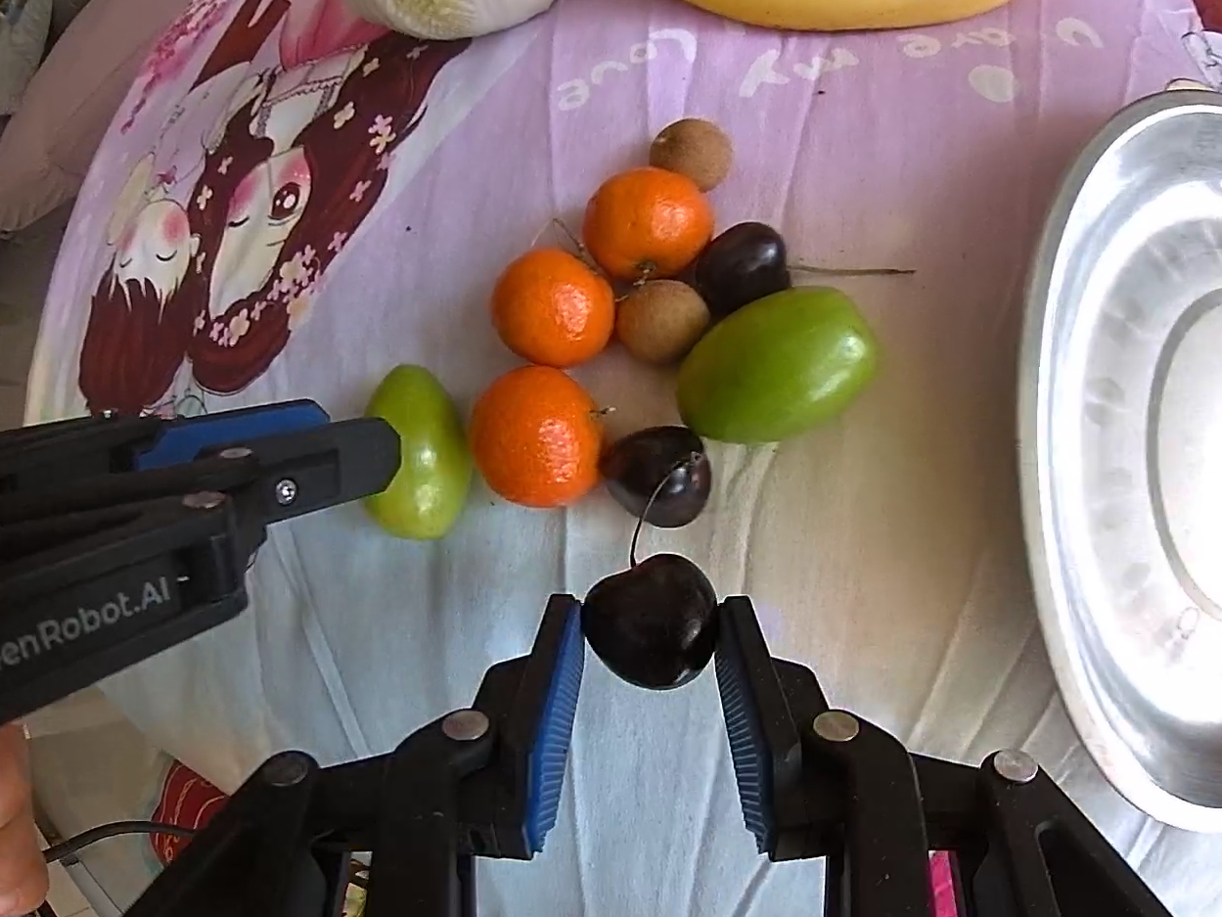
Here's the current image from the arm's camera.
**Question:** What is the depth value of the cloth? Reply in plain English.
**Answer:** The cloth sits about 16 centimetres away.

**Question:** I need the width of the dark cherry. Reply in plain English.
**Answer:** 3 centimetres

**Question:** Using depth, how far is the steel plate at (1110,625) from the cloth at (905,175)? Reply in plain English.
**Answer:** It comes to 15 centimetres.

